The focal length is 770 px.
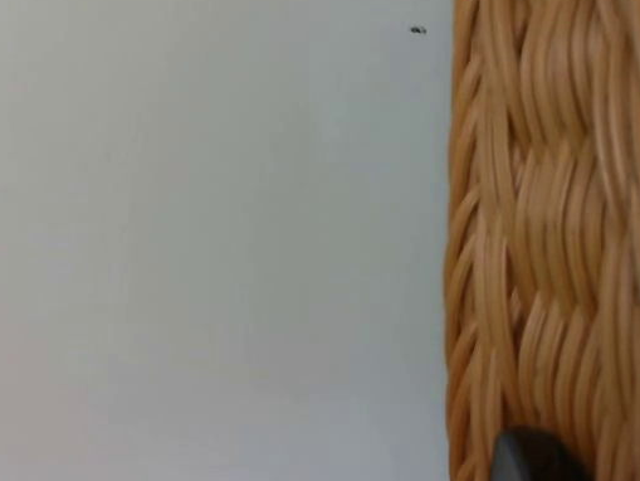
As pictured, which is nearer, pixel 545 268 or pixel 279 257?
pixel 545 268

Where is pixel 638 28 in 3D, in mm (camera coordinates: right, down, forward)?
(37, -25, 93)

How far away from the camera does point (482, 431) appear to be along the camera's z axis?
12.3 centimetres

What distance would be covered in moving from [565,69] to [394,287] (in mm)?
183

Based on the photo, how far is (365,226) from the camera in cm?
28.0

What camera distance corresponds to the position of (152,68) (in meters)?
0.243

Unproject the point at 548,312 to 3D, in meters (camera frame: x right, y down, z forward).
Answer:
(0.031, 0.010, 0.107)

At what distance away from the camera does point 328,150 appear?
0.274 metres

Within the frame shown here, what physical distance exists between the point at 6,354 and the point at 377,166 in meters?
0.141

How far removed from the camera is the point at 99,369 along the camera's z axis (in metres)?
0.233

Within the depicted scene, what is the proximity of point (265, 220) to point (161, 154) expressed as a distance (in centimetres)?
4.2

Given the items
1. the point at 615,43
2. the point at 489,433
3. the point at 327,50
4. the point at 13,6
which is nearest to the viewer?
the point at 615,43

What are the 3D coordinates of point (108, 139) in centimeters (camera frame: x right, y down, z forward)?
(-6.5, -3.1, 23.6)

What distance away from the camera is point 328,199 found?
273 millimetres

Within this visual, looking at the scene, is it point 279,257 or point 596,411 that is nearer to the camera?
point 596,411

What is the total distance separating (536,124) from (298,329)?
0.166 metres

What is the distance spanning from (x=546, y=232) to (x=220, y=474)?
0.177m

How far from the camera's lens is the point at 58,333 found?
228 mm

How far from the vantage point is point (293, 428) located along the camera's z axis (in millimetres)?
265

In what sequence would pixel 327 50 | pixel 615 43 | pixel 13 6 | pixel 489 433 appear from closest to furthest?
1. pixel 615 43
2. pixel 489 433
3. pixel 13 6
4. pixel 327 50

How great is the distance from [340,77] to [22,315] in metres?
0.134

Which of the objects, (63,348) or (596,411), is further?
(63,348)

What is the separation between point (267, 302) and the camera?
0.261m
